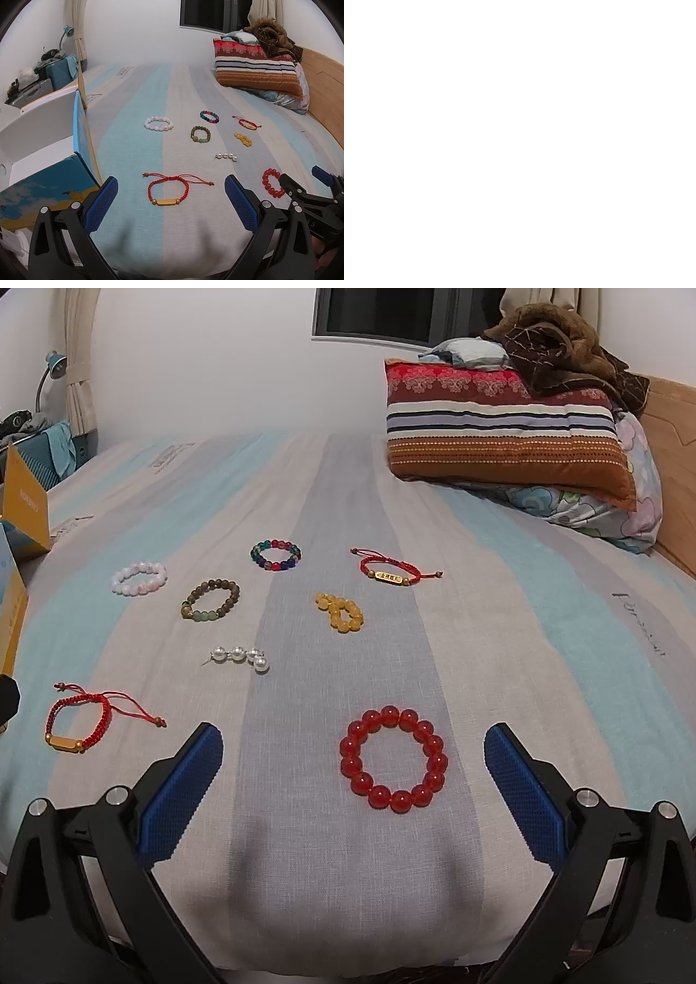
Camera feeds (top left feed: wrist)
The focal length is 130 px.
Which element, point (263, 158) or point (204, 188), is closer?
point (204, 188)

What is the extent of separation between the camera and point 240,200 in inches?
3.09

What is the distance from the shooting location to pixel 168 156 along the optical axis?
266 mm

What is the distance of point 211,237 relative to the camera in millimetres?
148

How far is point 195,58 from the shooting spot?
106.2 centimetres

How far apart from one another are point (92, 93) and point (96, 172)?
585mm

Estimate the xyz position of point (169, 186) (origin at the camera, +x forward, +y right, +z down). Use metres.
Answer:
(0.215, -0.003, 0.077)

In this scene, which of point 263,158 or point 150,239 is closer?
point 150,239

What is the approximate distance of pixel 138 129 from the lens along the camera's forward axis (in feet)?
1.087

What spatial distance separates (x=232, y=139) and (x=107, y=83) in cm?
81.1

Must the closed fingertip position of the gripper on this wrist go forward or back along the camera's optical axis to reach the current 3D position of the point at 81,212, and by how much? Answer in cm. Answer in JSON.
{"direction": "back", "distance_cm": 7.2}

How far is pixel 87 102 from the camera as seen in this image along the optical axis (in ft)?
1.627

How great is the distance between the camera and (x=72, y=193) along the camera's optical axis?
0.133 meters

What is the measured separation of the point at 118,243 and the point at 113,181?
118 mm

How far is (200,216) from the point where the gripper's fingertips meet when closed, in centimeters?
10.2

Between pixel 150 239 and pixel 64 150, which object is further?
pixel 64 150

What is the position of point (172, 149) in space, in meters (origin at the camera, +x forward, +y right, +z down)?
(0.284, 0.003, 0.017)

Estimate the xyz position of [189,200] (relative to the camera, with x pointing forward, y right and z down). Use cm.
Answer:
(19.7, 2.9, 9.4)

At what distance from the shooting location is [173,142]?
0.990ft

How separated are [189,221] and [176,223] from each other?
2.1 cm

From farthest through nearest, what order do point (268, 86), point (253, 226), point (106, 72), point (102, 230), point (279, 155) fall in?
1. point (106, 72)
2. point (268, 86)
3. point (279, 155)
4. point (102, 230)
5. point (253, 226)

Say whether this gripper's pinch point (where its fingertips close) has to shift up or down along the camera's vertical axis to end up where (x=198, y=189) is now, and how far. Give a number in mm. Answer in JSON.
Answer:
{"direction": "down", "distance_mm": 47}

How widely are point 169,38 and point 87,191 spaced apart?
51.11 inches

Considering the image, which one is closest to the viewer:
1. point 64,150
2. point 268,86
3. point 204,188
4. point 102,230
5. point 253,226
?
point 253,226

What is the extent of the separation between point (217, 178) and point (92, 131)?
12.90 inches

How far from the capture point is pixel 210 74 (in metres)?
0.942

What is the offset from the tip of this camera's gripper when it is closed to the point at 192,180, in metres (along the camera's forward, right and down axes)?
(0.096, 0.039, 0.035)
